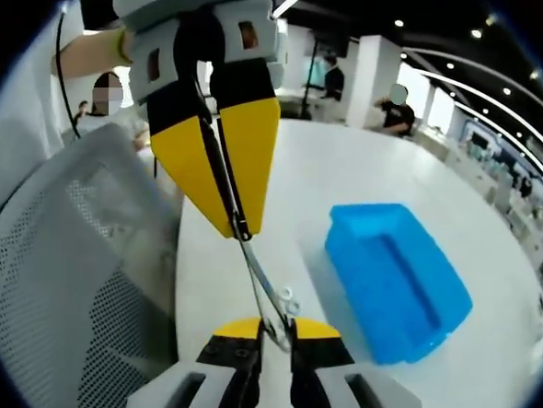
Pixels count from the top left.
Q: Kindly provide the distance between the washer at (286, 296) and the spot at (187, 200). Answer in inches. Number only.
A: 7.9
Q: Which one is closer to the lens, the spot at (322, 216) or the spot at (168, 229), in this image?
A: spot at (168, 229)
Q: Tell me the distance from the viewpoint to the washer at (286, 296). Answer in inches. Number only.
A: 6.7
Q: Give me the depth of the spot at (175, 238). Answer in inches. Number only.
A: 9.2
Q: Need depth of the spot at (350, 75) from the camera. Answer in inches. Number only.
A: 139.8
